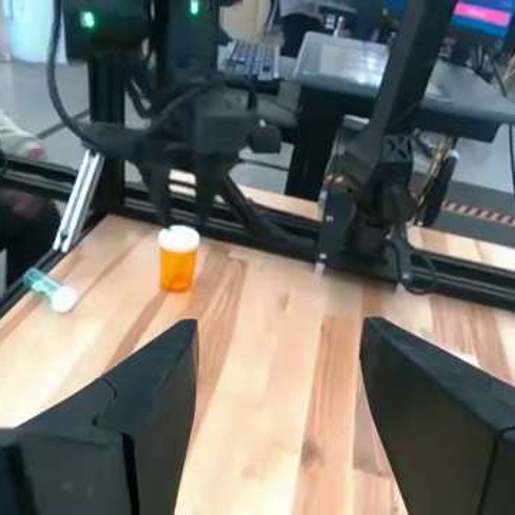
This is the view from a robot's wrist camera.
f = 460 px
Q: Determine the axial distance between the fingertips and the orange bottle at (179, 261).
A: 390 mm
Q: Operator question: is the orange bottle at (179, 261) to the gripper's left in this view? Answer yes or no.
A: yes
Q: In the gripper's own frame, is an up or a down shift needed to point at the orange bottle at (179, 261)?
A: down
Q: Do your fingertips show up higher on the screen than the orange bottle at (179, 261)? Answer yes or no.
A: no
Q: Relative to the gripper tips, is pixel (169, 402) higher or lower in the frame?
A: lower
